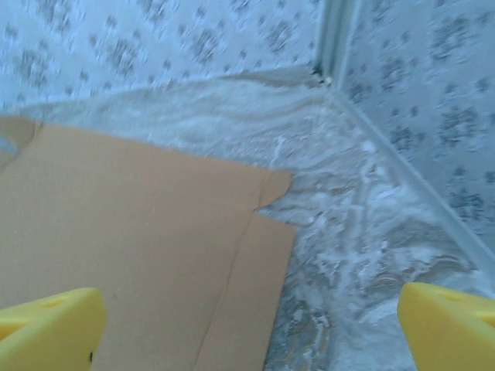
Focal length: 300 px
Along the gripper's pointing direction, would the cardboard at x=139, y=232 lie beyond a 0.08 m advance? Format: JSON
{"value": true}
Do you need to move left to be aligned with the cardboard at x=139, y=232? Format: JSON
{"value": true}
